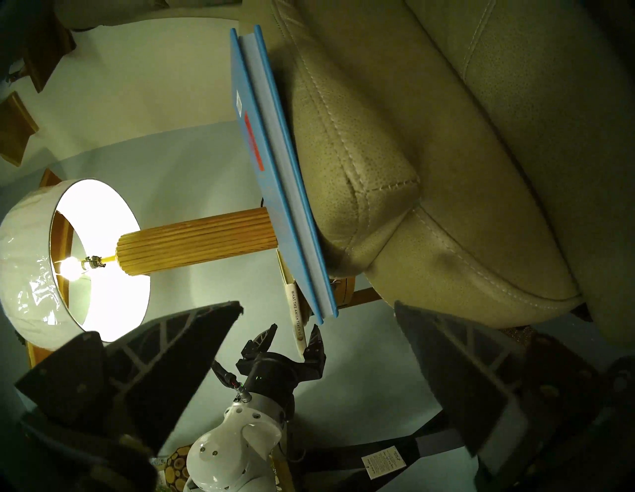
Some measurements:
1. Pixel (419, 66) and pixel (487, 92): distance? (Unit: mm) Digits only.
60
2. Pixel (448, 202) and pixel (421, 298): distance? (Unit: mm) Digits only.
82
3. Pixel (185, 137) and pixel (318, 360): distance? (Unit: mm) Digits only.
1288
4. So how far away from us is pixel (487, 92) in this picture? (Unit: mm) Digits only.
152
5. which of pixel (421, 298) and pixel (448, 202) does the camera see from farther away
pixel (421, 298)
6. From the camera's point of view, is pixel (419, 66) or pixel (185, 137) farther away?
pixel (185, 137)
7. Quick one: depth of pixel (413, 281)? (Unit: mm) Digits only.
181
